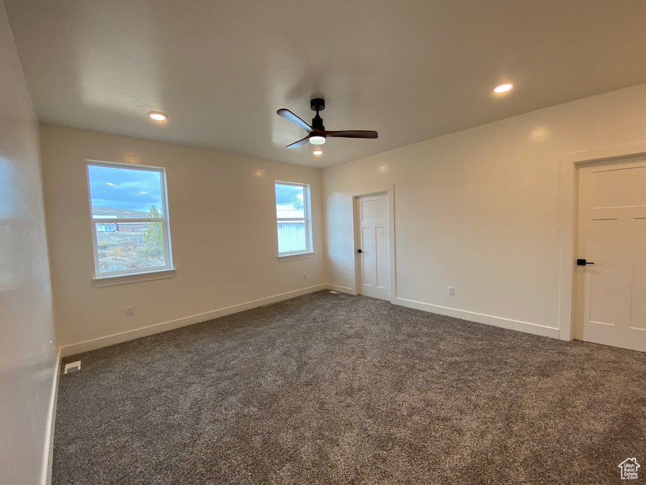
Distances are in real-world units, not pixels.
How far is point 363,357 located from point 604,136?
324 cm

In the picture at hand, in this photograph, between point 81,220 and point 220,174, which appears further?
point 220,174

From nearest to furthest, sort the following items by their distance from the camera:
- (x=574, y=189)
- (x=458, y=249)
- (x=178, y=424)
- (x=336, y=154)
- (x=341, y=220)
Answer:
(x=178, y=424) → (x=574, y=189) → (x=458, y=249) → (x=336, y=154) → (x=341, y=220)

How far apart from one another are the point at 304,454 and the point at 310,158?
4084 millimetres

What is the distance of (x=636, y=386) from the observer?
82.9 inches

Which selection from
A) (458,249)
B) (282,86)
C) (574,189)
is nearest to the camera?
(282,86)

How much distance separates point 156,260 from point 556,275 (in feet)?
16.2

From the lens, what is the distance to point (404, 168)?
414 cm

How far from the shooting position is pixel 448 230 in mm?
3738

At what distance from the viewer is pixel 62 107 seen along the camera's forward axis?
252cm

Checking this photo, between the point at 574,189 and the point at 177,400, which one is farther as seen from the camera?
the point at 574,189

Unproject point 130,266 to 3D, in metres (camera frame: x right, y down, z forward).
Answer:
(-2.51, 0.32, 3.47)

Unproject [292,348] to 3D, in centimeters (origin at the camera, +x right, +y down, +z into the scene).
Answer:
(-34, 118, 298)

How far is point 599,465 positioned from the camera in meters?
1.46

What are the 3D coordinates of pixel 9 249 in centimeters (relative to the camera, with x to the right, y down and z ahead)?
(-142, 3, 121)

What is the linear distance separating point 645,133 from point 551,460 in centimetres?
295

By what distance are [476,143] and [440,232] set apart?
4.01 feet

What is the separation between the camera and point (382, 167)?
4441mm

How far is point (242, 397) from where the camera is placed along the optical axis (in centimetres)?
215

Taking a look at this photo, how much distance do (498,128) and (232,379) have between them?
402 centimetres

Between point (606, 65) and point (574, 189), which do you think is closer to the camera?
point (606, 65)

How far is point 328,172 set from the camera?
5379 mm

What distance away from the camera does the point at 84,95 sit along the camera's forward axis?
90.8 inches
